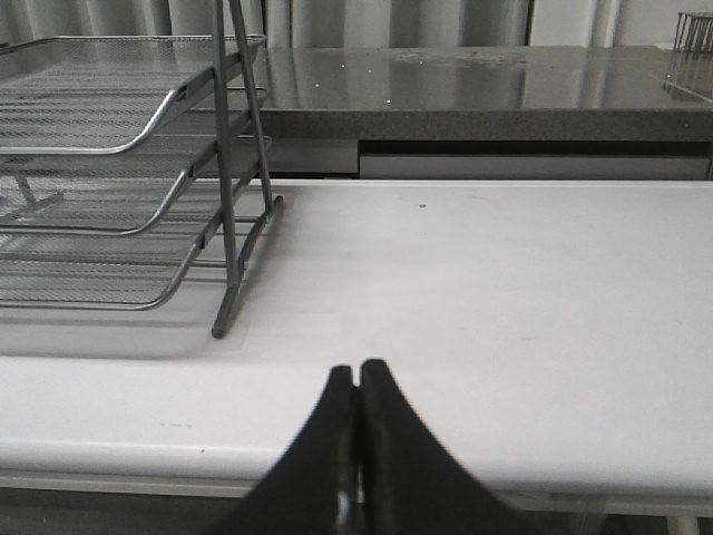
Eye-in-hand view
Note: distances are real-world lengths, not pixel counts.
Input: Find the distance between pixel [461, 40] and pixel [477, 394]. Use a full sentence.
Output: Pixel [461, 40] and pixel [477, 394] sit about 1.092 m from each other.
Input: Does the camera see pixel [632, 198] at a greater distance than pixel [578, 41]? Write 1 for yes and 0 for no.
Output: 0
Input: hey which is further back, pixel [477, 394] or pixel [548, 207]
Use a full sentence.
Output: Measured from the camera, the farther of pixel [477, 394] and pixel [548, 207] is pixel [548, 207].
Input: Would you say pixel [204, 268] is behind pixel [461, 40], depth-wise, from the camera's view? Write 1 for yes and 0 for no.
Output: 0
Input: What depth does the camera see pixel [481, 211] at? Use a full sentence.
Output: From where the picture was taken, pixel [481, 211] is about 0.667 m away.
